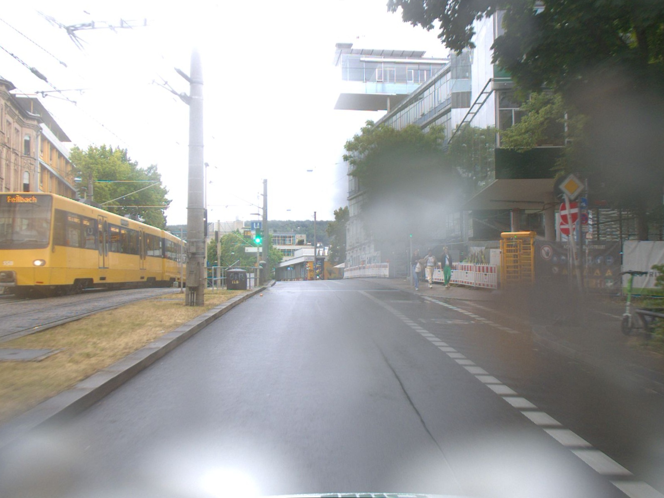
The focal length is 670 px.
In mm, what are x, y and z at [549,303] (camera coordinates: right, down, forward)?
(7146, 1710, 21971)

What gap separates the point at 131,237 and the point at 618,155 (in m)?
25.5

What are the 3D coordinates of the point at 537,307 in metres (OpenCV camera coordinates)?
(6.34, 1.71, 20.59)

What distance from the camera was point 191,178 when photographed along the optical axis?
17563 mm

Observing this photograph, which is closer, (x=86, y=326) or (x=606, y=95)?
(x=606, y=95)

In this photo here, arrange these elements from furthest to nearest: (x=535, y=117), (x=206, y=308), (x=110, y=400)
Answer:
(x=535, y=117) → (x=206, y=308) → (x=110, y=400)

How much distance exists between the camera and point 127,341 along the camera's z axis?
10231mm

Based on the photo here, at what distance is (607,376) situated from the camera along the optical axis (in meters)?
8.83

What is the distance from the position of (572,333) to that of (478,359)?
3.49 m

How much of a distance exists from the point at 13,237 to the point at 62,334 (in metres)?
13.2

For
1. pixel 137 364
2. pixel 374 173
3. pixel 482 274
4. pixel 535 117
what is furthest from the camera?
pixel 374 173

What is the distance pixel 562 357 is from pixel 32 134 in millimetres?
68470

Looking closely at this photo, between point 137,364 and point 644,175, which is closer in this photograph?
point 137,364

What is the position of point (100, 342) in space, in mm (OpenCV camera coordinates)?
(-3471, 1334, 10091)

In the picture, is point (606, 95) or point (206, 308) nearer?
point (606, 95)

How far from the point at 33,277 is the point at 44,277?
319 mm

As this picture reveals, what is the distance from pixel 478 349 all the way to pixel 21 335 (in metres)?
7.39

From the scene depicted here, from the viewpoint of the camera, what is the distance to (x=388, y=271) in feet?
160

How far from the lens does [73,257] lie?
79.7 ft

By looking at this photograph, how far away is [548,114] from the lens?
25.4 metres

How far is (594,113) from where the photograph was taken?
10.6m

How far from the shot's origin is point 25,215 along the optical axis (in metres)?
23.1

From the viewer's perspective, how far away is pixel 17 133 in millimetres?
66458
